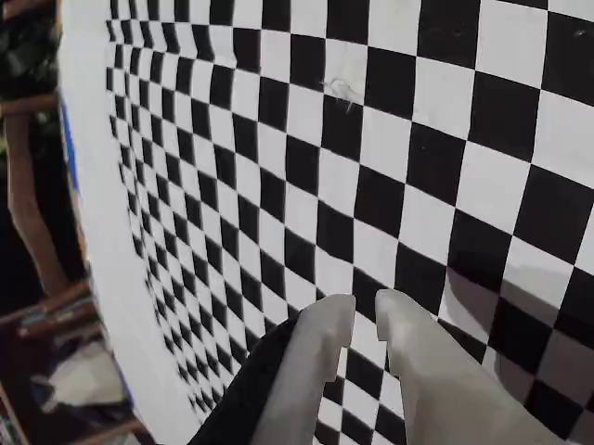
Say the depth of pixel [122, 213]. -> 40.9 cm
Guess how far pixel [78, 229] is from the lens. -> 60.9 cm
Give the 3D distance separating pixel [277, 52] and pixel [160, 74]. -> 12.0 cm
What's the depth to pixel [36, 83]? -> 78.0 cm
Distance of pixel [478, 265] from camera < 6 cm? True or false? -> false
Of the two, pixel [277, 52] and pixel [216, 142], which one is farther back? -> pixel [216, 142]
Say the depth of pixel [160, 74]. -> 27.1 cm
